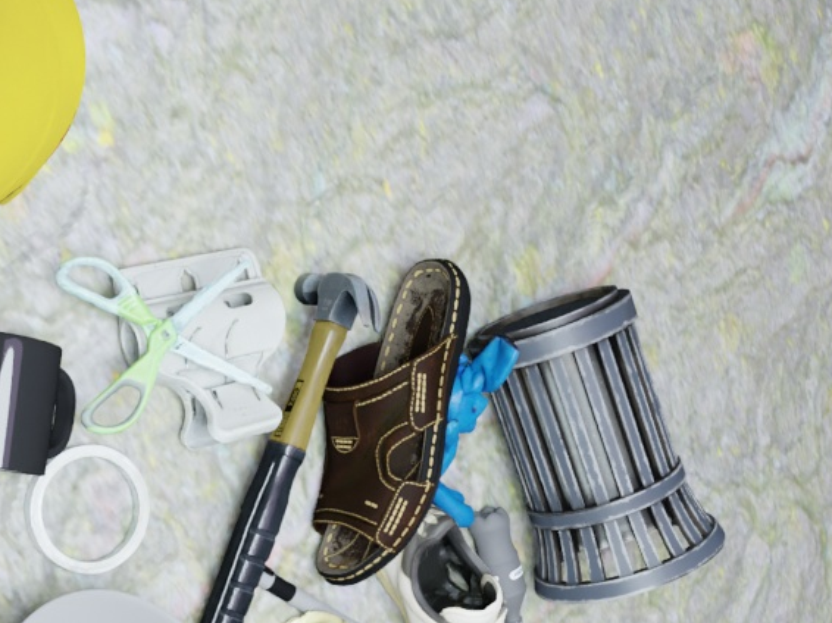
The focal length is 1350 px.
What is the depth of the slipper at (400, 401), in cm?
104.2
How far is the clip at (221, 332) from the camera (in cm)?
99.5
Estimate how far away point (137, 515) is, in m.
0.963
